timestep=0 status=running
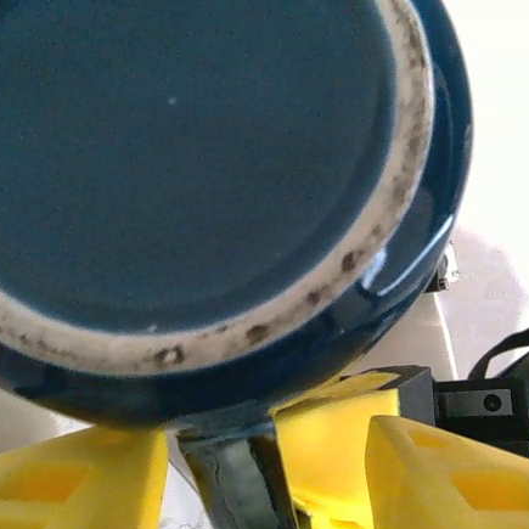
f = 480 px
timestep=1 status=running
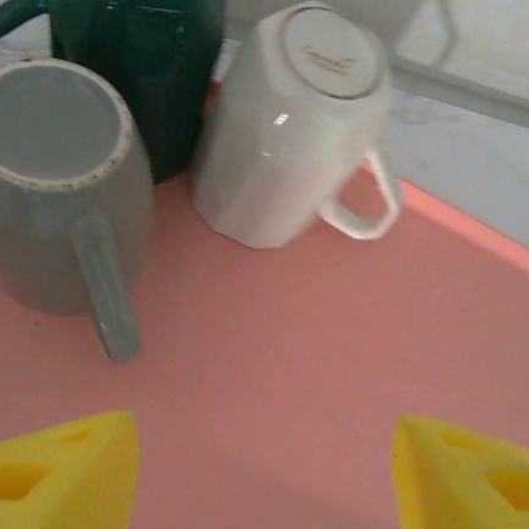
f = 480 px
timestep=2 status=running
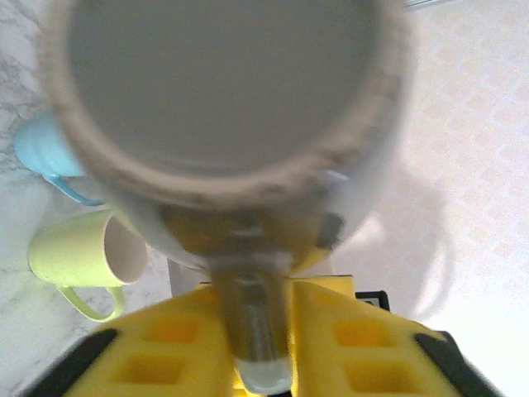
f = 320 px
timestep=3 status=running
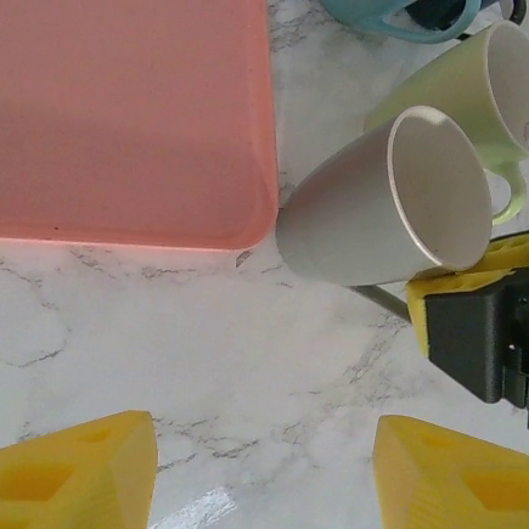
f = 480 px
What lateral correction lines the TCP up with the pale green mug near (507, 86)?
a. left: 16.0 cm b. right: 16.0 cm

b

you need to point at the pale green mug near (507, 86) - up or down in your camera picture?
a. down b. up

b

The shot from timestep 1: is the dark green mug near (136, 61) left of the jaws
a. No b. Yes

b

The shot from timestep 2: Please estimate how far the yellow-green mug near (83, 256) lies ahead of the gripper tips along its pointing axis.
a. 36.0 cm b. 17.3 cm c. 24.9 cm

b

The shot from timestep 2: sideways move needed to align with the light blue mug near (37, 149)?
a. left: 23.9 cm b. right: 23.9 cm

a

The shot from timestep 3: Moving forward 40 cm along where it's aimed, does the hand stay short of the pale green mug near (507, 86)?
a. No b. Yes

a

